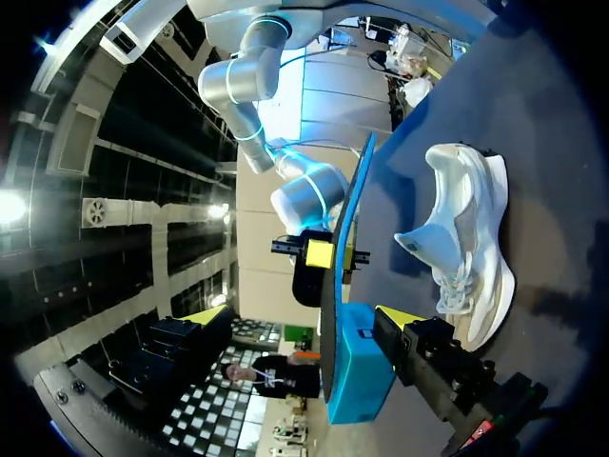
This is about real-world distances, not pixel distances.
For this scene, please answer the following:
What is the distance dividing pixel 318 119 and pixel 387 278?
2086 mm

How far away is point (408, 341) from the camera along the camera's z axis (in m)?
0.070

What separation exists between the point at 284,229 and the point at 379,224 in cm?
174.4

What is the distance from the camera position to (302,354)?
10.770 feet

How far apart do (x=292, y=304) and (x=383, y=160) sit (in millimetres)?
2294

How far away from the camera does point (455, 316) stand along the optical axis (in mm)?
184

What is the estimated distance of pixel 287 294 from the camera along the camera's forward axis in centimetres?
256.4

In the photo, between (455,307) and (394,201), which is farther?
(394,201)

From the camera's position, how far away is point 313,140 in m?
2.059

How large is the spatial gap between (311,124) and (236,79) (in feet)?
6.520

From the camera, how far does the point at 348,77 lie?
6.489 ft

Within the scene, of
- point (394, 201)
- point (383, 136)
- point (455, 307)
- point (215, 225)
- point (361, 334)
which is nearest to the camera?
point (455, 307)

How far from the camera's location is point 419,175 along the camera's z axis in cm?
43.2

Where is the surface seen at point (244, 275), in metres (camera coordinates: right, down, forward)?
(-0.784, 0.565, 2.564)

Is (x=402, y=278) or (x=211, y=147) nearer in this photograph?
(x=402, y=278)

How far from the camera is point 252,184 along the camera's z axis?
2237 mm

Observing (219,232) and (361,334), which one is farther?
(219,232)

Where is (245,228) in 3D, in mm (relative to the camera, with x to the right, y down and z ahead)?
(-712, -52, 2407)

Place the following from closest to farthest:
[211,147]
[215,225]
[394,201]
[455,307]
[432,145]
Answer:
[455,307] → [432,145] → [394,201] → [211,147] → [215,225]

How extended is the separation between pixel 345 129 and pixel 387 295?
2.067 m

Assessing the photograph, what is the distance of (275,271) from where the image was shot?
2.521m

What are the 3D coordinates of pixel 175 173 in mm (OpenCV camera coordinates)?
(-3455, -1614, 4502)

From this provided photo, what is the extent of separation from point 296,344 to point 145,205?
568.9 centimetres
